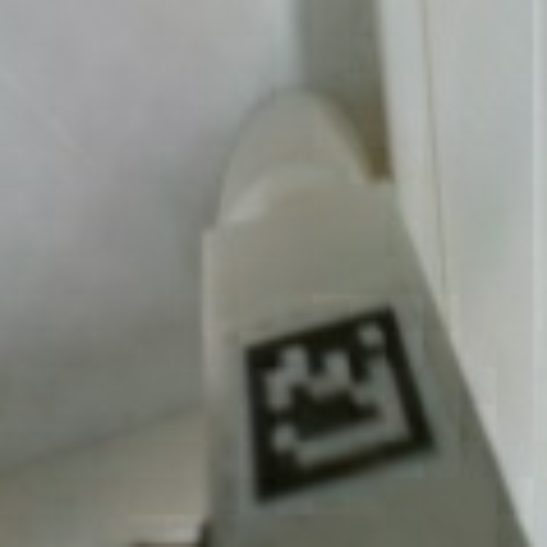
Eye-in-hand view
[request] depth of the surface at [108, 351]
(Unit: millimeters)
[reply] 159mm
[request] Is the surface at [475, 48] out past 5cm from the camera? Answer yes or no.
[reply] Yes
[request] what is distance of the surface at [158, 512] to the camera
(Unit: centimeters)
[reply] 14.6cm
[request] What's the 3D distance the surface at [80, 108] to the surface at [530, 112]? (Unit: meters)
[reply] 0.086m
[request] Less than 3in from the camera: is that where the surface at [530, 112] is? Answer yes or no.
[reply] No
